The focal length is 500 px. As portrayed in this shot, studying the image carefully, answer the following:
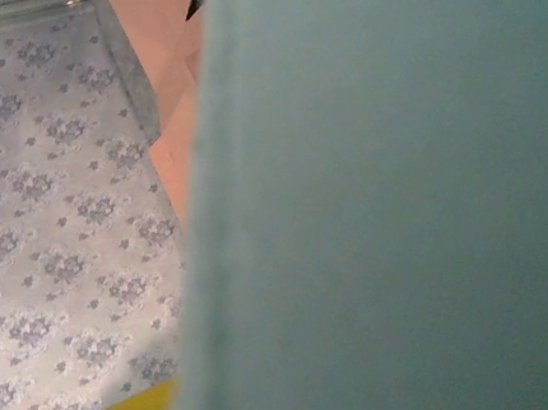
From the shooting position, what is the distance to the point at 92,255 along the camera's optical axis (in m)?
0.651

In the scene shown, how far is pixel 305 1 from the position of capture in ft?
0.654

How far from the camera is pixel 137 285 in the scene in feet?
2.186

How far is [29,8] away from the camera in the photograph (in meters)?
0.650

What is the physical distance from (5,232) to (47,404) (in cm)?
22.3

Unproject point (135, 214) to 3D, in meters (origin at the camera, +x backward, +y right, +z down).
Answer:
(-0.679, -0.192, 0.013)

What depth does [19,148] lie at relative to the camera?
63.7cm

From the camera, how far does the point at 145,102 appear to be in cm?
59.1

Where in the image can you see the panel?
(419,178)

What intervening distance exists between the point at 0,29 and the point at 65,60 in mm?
93

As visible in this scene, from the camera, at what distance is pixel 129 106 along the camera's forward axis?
0.698 m

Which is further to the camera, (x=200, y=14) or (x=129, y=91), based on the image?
(x=129, y=91)

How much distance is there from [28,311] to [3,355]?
0.059 metres

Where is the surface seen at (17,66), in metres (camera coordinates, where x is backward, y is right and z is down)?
(-0.650, -0.351, -0.189)

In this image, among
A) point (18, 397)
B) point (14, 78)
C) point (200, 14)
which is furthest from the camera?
point (14, 78)

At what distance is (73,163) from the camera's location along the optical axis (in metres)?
0.660

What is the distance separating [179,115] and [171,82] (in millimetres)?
32

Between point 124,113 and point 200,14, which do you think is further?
point 124,113
